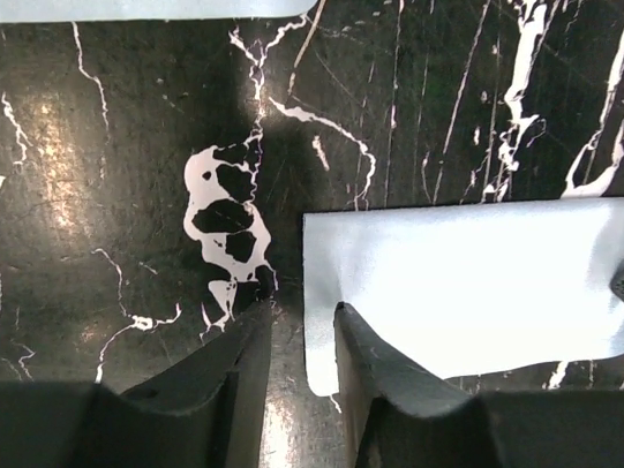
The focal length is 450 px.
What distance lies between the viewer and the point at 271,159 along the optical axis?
0.135 m

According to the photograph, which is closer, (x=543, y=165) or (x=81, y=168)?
(x=81, y=168)

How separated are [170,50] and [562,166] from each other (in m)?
0.133

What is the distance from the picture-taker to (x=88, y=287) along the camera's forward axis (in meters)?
0.135

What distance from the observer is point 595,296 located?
183 millimetres

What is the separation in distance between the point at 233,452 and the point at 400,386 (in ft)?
0.101

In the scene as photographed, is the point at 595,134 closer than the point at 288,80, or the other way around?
the point at 288,80

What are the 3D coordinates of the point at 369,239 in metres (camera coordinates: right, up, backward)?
(0.019, -0.002, -0.150)

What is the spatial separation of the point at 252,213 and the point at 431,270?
6.7 cm

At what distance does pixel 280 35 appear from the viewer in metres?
0.124

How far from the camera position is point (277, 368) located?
0.159 m

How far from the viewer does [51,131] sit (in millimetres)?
119

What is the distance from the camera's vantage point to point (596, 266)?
0.177 metres

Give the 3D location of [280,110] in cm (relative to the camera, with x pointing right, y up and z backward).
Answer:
(-0.9, 3.5, -13.1)

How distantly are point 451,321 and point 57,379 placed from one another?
139mm

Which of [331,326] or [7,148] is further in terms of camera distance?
[331,326]

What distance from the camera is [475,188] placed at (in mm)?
154
